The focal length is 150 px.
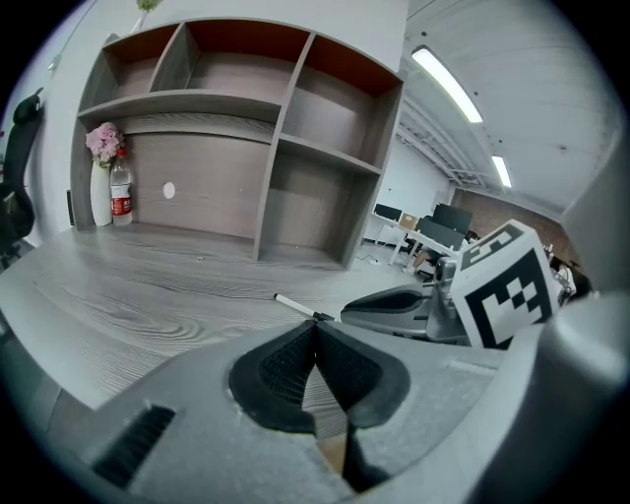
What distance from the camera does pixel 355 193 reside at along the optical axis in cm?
41.7

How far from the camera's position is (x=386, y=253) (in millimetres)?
3299

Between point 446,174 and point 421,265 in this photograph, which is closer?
point 421,265

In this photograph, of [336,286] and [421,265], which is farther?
[421,265]

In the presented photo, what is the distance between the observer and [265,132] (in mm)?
310

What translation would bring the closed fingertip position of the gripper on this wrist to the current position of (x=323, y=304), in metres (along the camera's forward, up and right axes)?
(0.157, -0.048, 0.007)

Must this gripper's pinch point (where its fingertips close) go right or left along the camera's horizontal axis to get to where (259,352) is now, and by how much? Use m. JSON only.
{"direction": "left", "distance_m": 0.034}

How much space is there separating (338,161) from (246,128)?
0.814ft

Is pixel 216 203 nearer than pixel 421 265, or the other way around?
pixel 216 203

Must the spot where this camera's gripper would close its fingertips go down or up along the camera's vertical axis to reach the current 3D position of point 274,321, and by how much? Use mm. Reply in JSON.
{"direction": "down", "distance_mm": 52}

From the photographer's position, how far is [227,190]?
36.4cm

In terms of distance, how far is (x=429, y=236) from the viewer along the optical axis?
6.579 feet

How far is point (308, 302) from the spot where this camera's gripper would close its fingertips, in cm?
15.8

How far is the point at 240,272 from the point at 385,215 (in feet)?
10.818

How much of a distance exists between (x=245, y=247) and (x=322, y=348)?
0.351m

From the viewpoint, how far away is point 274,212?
1.379ft

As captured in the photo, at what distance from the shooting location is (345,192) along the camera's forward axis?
1.466 feet

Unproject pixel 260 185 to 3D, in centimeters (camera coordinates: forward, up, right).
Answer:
(38.0, 18.0, -15.2)

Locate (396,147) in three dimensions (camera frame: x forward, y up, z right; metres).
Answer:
(3.063, 2.632, 2.064)

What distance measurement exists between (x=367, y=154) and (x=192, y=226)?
0.564 metres

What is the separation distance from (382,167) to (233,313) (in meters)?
0.427

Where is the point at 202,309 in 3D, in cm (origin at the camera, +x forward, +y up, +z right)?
(17.7, -8.7, -16.4)

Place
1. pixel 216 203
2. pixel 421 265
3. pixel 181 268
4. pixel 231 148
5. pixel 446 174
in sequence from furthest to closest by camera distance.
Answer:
pixel 446 174, pixel 421 265, pixel 216 203, pixel 231 148, pixel 181 268

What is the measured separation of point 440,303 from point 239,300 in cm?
26.1

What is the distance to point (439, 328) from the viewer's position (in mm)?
89

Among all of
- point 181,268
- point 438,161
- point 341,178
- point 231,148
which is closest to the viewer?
point 181,268

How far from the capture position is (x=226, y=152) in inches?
12.50
